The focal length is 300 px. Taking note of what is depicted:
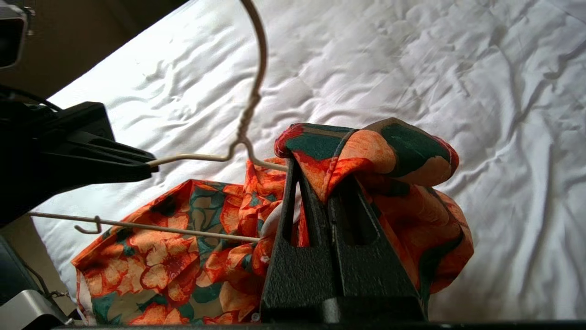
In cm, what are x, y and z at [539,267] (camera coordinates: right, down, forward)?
(36.1, 14.9, 42.3)

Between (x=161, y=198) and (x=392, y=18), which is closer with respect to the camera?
(x=161, y=198)

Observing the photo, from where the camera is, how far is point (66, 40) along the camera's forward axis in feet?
3.69

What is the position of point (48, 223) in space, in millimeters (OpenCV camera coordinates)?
(-441, 104, 520)

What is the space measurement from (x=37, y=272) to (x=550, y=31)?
109.5 centimetres

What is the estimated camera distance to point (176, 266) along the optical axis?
0.46m

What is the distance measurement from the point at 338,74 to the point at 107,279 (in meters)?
0.55

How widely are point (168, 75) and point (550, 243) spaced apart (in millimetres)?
735

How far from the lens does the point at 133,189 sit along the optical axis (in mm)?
520

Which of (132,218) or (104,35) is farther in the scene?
(104,35)

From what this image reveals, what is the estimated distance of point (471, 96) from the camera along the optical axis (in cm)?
54.9

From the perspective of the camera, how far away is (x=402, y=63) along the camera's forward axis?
588mm

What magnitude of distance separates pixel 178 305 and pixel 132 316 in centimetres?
7.0

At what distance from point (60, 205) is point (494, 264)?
73.2 centimetres

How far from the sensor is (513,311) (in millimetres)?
402

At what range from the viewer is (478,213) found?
0.47 meters

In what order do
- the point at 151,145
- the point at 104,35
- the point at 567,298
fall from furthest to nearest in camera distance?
the point at 104,35
the point at 151,145
the point at 567,298

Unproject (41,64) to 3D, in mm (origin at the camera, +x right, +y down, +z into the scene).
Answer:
(-979, -394, 1122)

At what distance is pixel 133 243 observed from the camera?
479 millimetres

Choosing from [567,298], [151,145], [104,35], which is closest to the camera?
[567,298]

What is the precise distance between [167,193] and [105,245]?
12.8 centimetres

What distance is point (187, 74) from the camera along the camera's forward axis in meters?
0.61

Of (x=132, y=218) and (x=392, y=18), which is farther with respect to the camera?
(x=392, y=18)
